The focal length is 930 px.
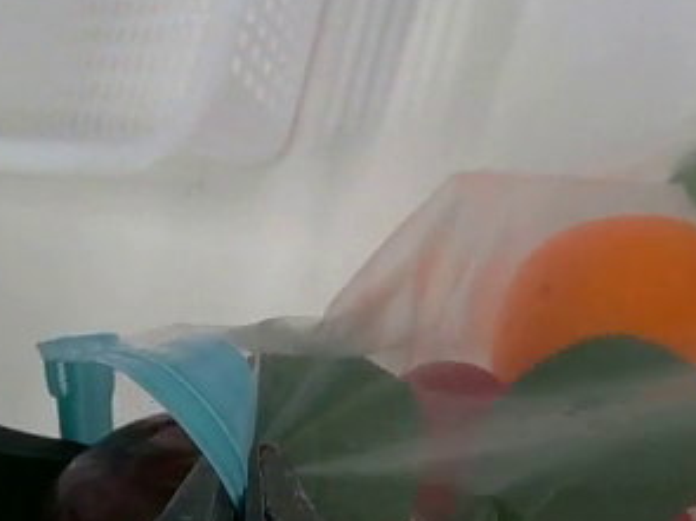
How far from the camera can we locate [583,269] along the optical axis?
25.8cm

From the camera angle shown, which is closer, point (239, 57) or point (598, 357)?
point (598, 357)

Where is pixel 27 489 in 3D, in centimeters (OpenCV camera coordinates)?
(-6.6, 4.7, 18.2)

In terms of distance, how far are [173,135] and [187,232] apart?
0.126 meters

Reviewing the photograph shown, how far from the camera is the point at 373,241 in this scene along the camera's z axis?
39.7 centimetres

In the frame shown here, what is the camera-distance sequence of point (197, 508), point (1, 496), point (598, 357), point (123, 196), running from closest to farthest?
point (197, 508) < point (1, 496) < point (598, 357) < point (123, 196)

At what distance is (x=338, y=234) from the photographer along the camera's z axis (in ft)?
1.338

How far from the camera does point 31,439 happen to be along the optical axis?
18.6 cm

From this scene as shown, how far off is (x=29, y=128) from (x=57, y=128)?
24 mm

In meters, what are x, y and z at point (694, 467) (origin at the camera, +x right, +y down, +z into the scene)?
(0.085, 0.051, 0.231)

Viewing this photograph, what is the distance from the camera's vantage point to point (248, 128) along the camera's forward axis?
38.6cm

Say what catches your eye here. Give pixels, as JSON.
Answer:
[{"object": "clear zip-top bag", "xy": [621, 350]}, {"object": "green leaf", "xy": [586, 456]}]

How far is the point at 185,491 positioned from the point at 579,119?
0.938ft

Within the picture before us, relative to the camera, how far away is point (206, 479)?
0.120 metres

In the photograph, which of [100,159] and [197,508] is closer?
[197,508]

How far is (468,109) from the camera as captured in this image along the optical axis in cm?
39.2

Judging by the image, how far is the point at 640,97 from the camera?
35.7 centimetres

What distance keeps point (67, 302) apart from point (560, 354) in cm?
31.3
